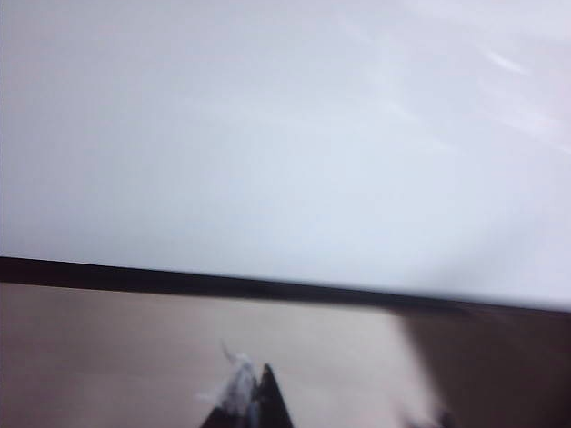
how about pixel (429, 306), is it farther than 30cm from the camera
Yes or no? Yes
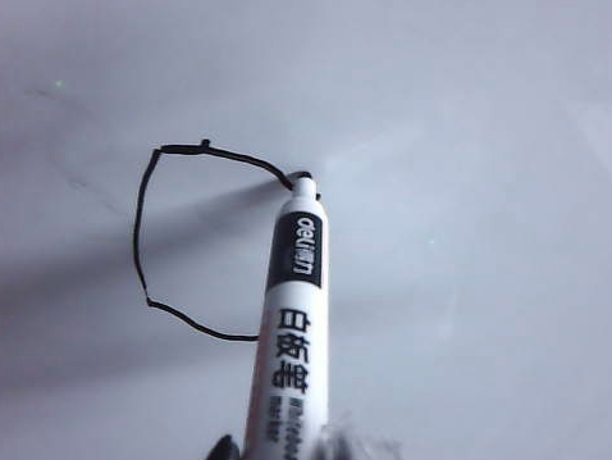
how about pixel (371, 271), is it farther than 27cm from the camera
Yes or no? No
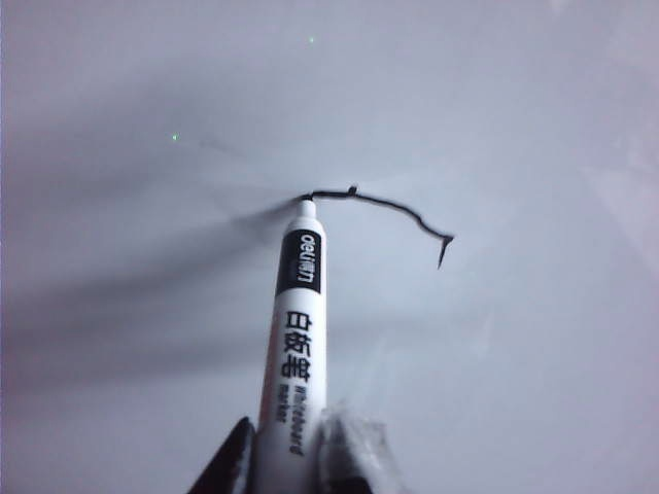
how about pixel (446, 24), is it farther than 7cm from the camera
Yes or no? Yes
